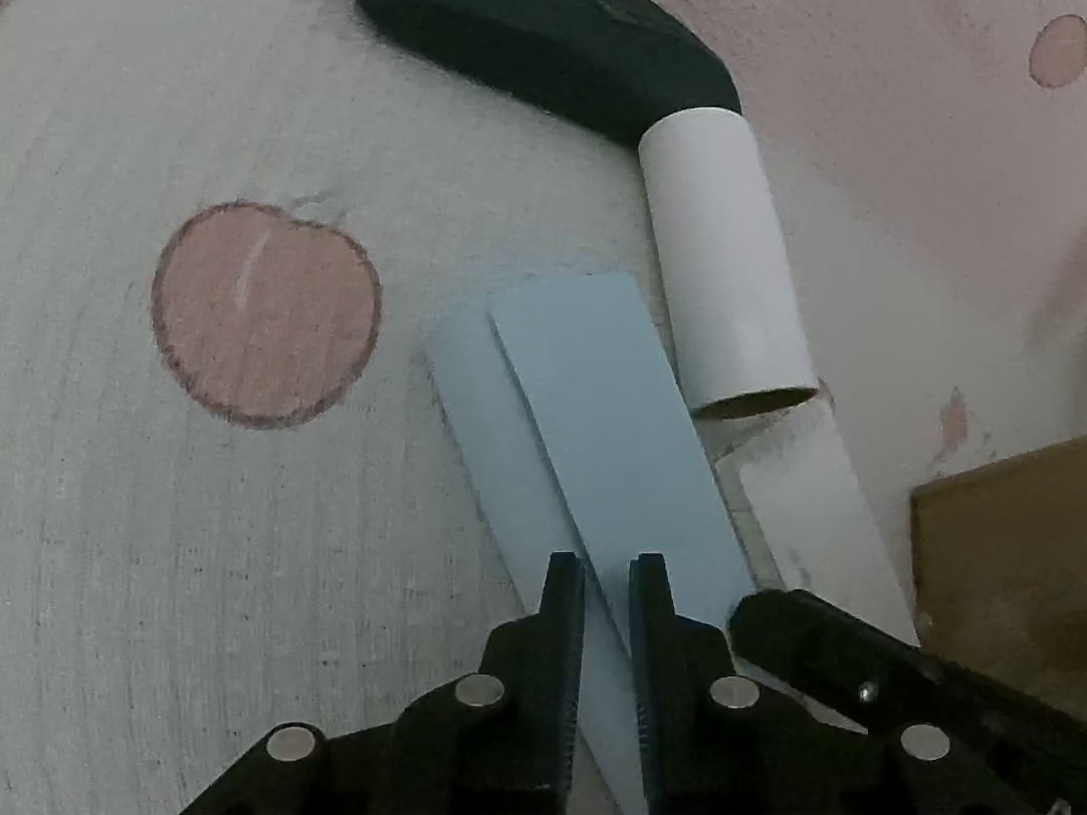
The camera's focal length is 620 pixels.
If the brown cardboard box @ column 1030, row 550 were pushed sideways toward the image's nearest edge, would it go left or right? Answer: right
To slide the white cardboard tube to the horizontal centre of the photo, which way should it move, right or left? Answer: left
